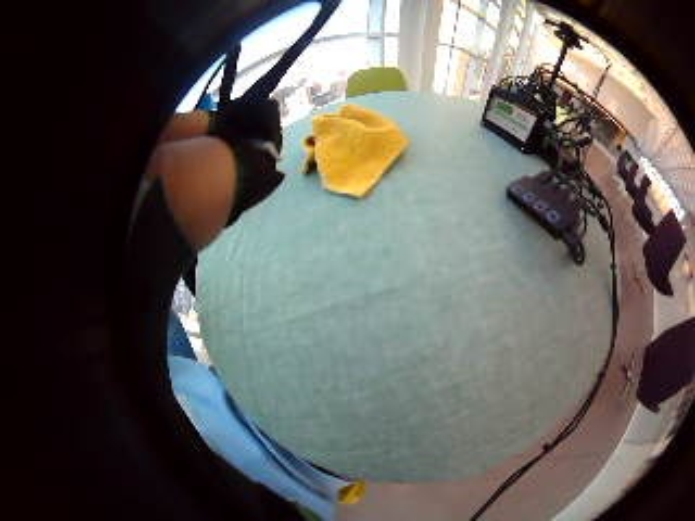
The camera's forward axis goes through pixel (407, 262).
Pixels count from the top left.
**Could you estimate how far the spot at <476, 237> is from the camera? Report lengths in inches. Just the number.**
6.4

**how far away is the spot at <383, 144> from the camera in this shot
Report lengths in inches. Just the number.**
8.0

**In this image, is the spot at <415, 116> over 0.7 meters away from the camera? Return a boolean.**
false

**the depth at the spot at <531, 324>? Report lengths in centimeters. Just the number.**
12.2

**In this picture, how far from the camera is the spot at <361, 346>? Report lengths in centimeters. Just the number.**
13.2

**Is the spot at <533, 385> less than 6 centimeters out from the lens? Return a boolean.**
false

